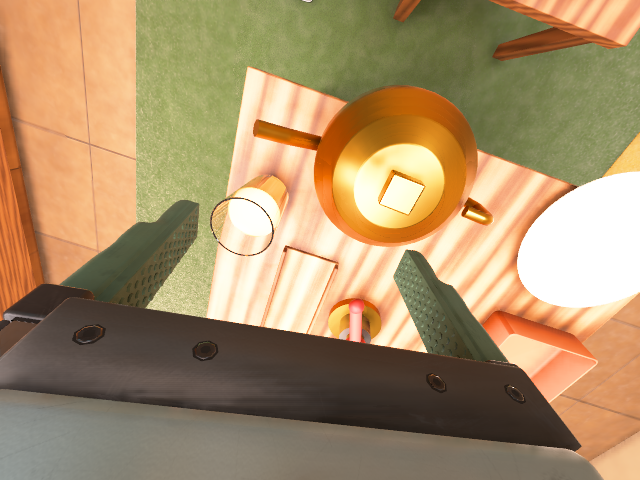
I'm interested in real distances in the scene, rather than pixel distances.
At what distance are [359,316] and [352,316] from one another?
10 mm

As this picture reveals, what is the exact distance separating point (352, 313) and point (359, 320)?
0.016m

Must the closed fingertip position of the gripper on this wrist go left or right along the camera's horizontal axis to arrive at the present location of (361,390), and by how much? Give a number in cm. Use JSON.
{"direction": "right", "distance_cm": 1.7}

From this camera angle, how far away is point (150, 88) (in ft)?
3.390

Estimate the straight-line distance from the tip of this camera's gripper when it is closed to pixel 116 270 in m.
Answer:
0.087

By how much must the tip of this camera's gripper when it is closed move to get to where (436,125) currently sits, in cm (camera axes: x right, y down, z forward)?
(10.7, -9.9, 8.5)

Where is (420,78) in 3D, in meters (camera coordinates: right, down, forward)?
(0.337, -0.541, 0.941)

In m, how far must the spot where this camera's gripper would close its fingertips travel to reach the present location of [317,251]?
0.293

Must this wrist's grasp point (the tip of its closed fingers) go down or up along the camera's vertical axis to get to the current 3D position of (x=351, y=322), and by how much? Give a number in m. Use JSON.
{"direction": "down", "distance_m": 0.120}

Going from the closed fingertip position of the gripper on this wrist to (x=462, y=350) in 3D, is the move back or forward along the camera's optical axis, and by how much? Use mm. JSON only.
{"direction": "back", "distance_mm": 54}

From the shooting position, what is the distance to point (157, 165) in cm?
116.9

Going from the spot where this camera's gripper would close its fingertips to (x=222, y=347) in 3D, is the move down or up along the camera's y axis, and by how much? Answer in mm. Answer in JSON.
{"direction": "down", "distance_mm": 20}

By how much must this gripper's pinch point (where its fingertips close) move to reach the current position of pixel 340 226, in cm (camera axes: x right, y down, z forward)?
(3.1, -1.6, 15.7)

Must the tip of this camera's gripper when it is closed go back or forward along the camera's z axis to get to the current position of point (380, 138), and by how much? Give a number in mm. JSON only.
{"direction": "forward", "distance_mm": 88}

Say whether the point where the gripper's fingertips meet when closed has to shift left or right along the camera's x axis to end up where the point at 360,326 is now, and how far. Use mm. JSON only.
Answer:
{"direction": "right", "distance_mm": 68}

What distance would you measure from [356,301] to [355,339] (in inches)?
3.06

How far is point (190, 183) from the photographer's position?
46.97 inches

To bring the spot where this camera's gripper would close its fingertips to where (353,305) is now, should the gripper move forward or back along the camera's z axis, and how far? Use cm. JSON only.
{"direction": "forward", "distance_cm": 22.9}

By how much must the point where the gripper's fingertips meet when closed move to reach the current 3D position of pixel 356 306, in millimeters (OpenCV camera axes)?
(58, 89, 228)

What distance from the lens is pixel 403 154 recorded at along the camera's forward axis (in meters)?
0.241
